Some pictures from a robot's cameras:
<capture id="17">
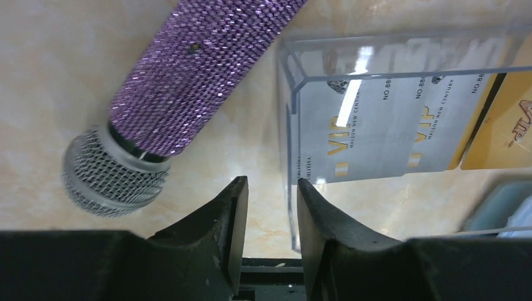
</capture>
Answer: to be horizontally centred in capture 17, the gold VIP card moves left.
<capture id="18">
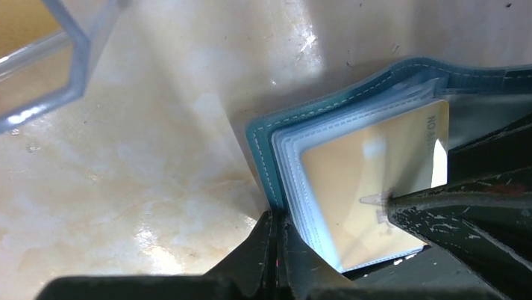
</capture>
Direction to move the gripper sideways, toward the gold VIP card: right.
